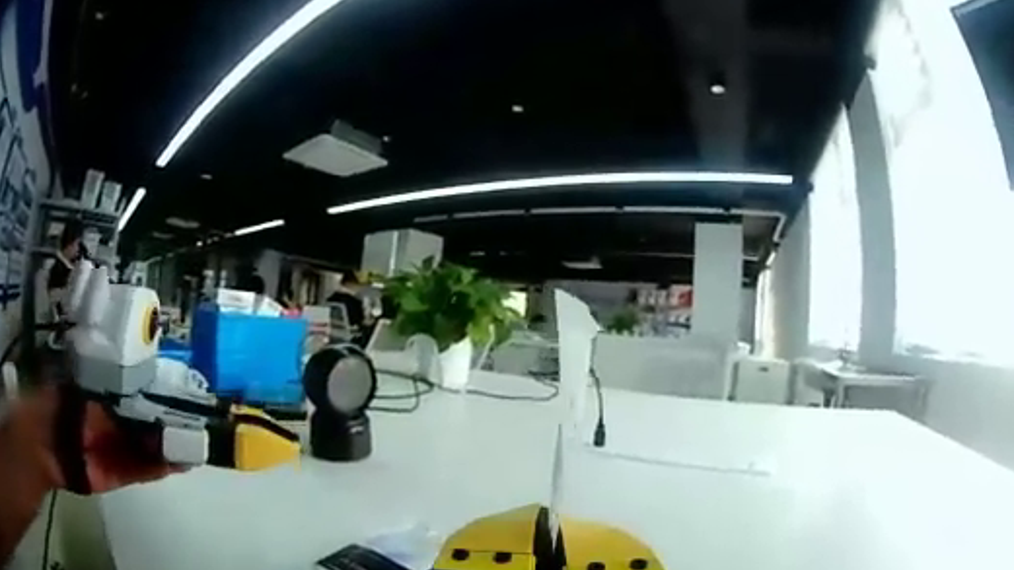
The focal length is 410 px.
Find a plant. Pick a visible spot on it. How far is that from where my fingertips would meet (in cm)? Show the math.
Where the fingertips would meet: at (600, 481), depth ≈ 12.8 cm
Plant: at (446, 300), depth ≈ 95.3 cm
Forward = object depth - fingertip depth = 95.3 - 12.8 = 82.5 cm
Right of the fingertips ≈ -29.5 cm
Down from the fingertips ≈ -8.4 cm
Straight-line distance = sqrt(forward^2 + right^2 + down^2) = sqrt(82.5^2 + (-29.5)^2 + (-8.4)^2) = 88.0 cm
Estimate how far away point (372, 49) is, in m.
2.273
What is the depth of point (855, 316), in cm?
231.9
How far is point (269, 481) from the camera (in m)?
0.313
